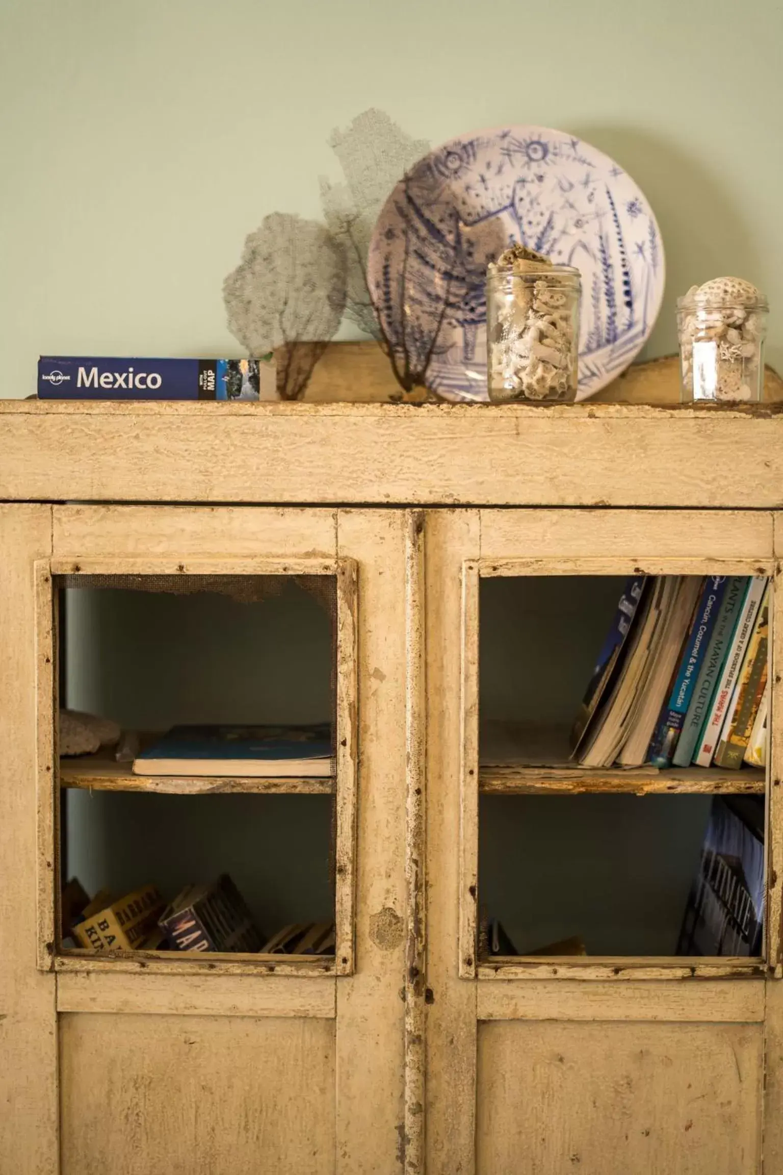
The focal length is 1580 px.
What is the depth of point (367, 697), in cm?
133.4
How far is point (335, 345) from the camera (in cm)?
155.8
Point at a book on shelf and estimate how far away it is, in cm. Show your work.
Position in the image: (155, 380)
Opposite edges: (37, 377), (272, 380)
Span in the image = √((272 − 37)² + (380 − 377)²) = 235 px
True span ≈ 20.3 cm
Distance from the camera = focal length × true span ÷ span in the image = 1580 × 20.3 ÷ 235 = 136.5 cm
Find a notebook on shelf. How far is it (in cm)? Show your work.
Position in the image: (241, 752)
Opposite edges: (137, 755), (332, 752)
Span in the image = √((332 − 137)² + (755 − 752)²) = 195 px
True span ≈ 17.1 cm
Distance from the camera = focal length × true span ÷ span in the image = 1580 × 17.1 ÷ 195 = 138.6 cm
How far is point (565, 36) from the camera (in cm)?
157.4
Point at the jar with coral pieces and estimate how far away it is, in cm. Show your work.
Position in the image: (532, 328)
Opposite edges: (529, 249), (536, 401)
Span in the image = √((536 − 529)² + (401 − 249)²) = 152 px
True span ≈ 13.1 cm
Distance from the camera = focal length × true span ÷ span in the image = 1580 × 13.1 ÷ 152 = 136.2 cm
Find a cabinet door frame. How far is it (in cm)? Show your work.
Position in the image: (342, 756)
Opposite edges: (194, 558), (201, 971)
Span in the image = √((201 − 194)² + (971 − 558)²) = 413 px
True span ≈ 34.7 cm
Distance from the camera = focal length × true span ÷ span in the image = 1580 × 34.7 ÷ 413 = 132.8 cm
